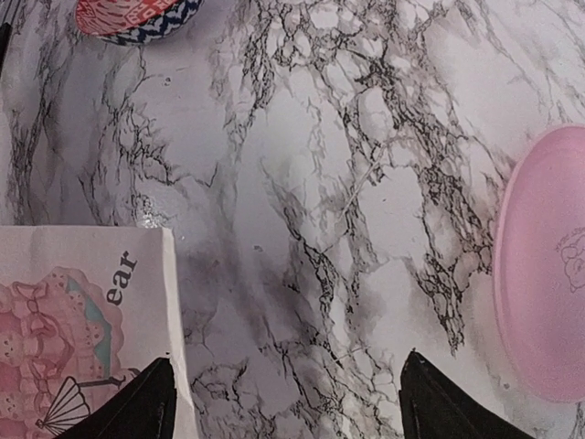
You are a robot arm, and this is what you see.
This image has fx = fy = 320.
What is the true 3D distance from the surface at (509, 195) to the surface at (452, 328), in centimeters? 8.9cm
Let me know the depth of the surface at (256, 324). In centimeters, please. 18.5cm
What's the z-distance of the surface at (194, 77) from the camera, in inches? 8.3in
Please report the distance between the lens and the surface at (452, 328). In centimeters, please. 17.2cm
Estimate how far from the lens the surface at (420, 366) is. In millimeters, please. 81mm
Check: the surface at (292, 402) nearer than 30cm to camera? Yes
